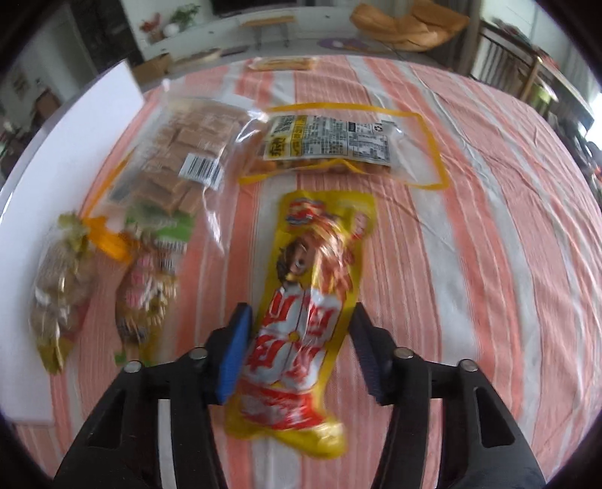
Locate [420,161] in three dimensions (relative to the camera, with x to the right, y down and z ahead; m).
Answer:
(0.102, -0.073, 0.165)

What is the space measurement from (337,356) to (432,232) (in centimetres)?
10.0

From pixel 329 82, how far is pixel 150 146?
0.218 m

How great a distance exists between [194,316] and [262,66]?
331 millimetres

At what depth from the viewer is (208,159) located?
13.6cm

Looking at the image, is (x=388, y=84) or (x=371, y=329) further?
(x=388, y=84)

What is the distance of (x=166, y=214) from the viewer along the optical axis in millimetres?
129

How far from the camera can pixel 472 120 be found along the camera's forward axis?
194 mm

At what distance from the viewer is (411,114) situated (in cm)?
19.4

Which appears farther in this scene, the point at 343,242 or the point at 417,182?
the point at 417,182

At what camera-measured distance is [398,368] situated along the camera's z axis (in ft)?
0.227

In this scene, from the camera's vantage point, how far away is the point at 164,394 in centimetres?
6.1

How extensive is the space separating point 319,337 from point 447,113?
277mm

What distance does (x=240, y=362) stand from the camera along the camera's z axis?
3.54 inches

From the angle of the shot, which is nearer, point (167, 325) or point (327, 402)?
point (327, 402)

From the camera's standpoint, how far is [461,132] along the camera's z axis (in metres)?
0.182

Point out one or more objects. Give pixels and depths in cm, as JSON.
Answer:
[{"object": "green-topped snack", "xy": [151, 286], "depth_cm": 11.5}, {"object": "striped tablecloth", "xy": [470, 263], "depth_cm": 12.6}, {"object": "yellow-edged packet", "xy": [338, 143], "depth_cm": 14.4}]

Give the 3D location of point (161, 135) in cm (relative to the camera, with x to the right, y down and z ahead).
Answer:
(-9.4, -7.8, 12.6)
